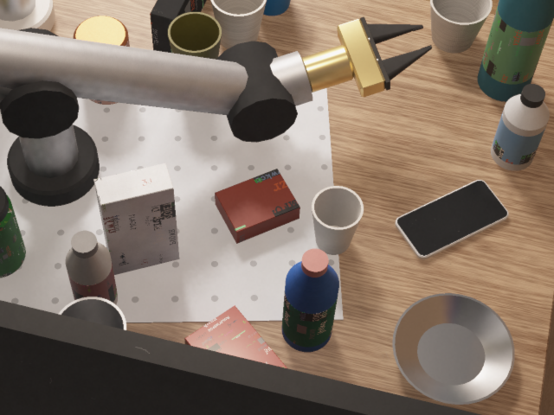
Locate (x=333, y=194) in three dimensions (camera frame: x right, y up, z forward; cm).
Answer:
(7.2, 1.7, 143.7)

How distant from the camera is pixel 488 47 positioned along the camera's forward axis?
1.564 meters

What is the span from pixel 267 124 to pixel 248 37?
201 mm

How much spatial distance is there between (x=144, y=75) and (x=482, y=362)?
0.545 meters

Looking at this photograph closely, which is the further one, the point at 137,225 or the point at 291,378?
the point at 137,225

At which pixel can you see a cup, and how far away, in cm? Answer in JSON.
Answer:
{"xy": [336, 214], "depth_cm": 146.9}

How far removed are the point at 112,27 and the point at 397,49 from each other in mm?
425

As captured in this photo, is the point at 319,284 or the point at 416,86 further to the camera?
the point at 416,86

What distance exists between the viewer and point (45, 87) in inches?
51.48

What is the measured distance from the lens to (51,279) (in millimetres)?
1434

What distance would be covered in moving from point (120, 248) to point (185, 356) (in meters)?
0.605

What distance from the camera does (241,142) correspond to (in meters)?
1.559

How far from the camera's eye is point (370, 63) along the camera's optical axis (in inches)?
58.15

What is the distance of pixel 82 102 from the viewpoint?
158.8 centimetres

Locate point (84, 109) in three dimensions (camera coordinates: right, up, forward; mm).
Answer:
(-270, 138, 1581)

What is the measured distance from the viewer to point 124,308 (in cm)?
141.6

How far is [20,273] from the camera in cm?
143.7

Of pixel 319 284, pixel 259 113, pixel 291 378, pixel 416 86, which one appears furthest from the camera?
pixel 416 86
